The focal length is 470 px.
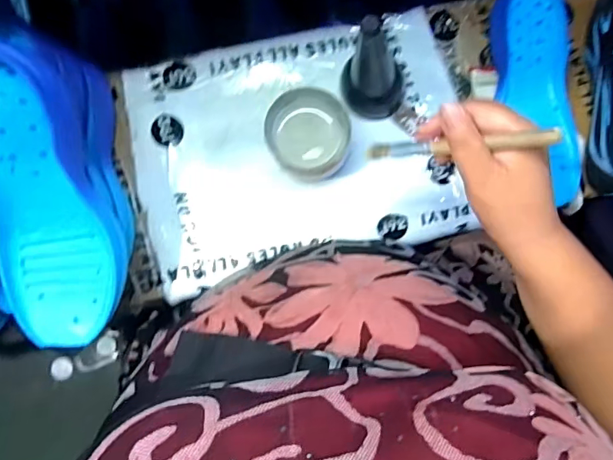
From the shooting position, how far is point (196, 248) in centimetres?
51.3

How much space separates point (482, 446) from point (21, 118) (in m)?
0.41

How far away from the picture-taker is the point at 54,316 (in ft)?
1.52

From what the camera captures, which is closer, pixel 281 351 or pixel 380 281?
pixel 281 351

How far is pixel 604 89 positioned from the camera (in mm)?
453

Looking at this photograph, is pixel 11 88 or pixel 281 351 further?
pixel 11 88

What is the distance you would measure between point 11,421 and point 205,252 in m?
0.96

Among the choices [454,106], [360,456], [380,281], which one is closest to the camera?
[360,456]

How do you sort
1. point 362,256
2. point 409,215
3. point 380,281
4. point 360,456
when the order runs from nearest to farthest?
point 360,456
point 380,281
point 362,256
point 409,215

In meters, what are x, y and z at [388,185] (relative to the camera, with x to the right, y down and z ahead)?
(0.090, -0.047, 0.495)

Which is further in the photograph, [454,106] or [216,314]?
[216,314]

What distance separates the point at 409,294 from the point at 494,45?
0.32 m

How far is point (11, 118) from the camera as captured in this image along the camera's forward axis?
41.4cm

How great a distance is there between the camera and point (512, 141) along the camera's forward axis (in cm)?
29.0

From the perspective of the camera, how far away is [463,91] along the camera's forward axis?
50.9 cm

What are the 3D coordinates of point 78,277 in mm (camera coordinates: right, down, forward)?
(-196, 43, 460)

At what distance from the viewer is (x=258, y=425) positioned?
9.10 inches

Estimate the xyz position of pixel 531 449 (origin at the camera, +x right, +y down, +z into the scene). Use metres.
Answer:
(0.106, 0.104, 0.203)

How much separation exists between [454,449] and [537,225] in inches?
6.68

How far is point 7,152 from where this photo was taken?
42.3cm

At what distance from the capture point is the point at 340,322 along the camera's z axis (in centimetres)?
32.4

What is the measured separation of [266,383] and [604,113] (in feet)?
1.45

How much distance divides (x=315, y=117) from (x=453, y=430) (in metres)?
0.34
